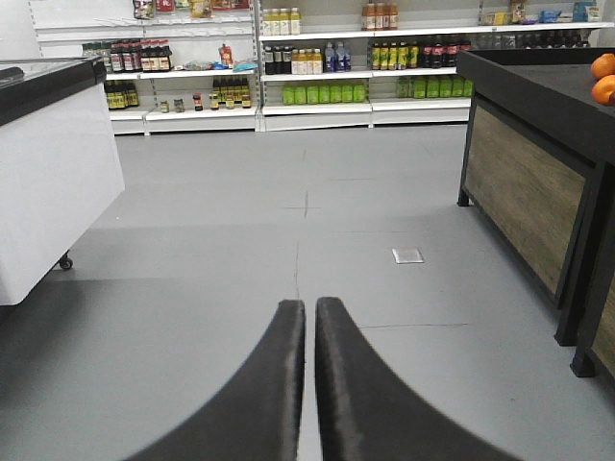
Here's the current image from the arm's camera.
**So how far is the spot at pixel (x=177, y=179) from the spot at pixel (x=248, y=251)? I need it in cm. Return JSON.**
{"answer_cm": 110.9}

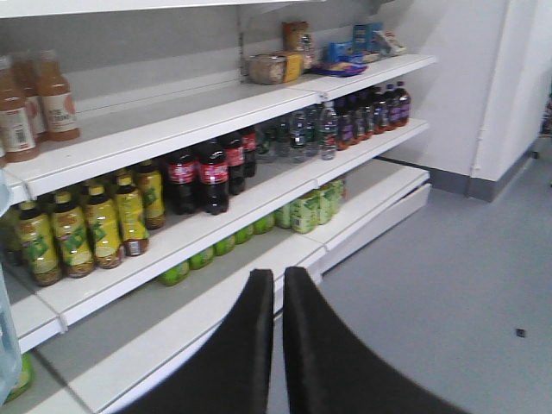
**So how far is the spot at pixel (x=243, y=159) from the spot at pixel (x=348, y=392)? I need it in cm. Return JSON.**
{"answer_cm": 129.2}

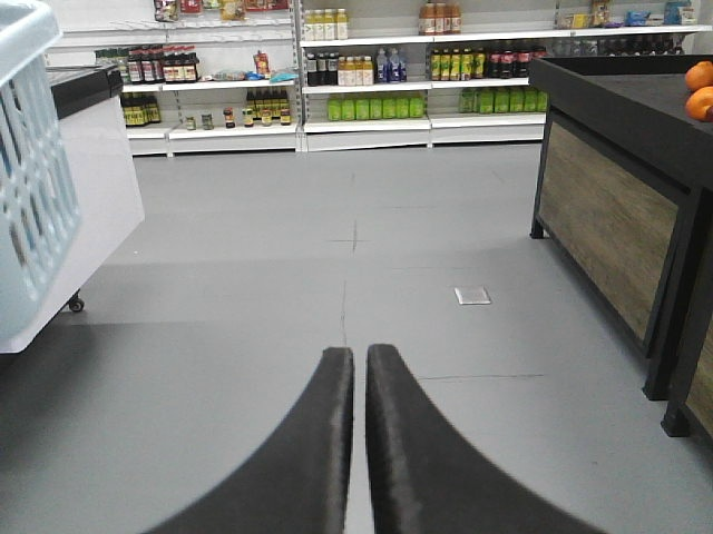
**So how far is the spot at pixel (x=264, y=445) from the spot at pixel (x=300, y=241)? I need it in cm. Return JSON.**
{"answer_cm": 245.3}

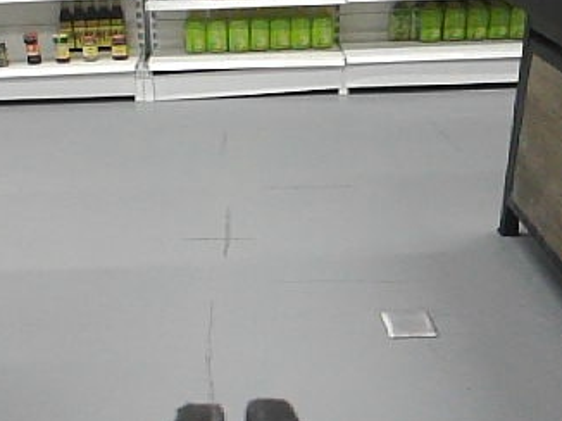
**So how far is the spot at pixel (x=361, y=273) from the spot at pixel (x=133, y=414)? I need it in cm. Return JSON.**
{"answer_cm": 82.2}

